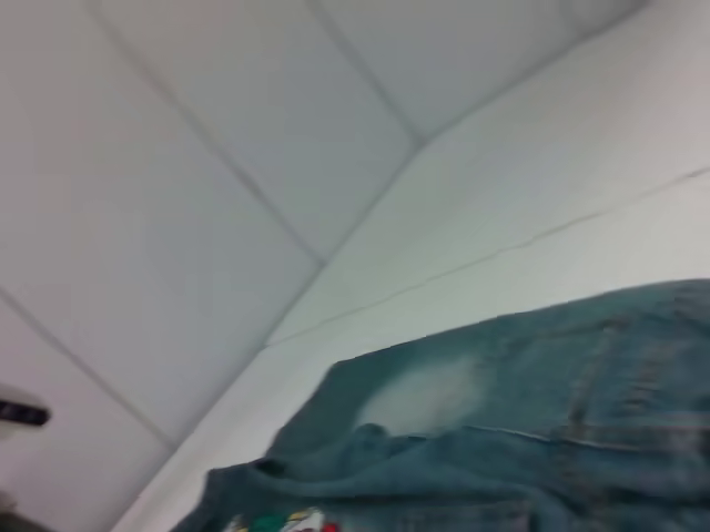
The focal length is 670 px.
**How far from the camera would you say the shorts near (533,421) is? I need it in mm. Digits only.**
405

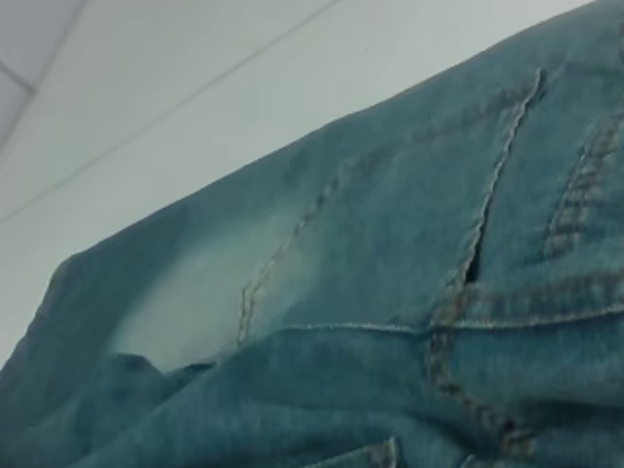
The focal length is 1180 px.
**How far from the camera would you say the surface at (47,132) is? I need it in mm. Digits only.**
966

